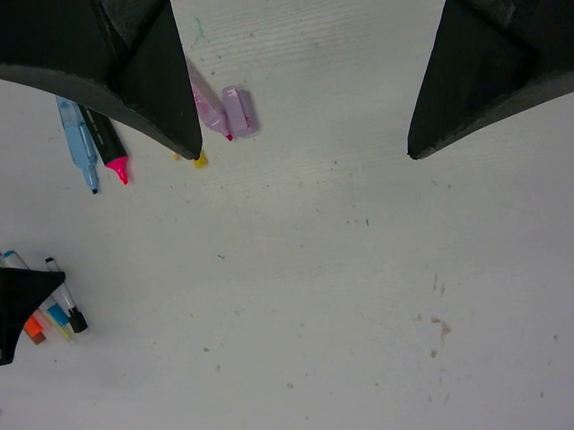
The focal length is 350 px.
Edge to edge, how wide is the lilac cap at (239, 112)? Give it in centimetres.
2.4
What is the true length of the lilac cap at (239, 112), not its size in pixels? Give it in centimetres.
4.4
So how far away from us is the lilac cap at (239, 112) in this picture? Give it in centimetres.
31.7
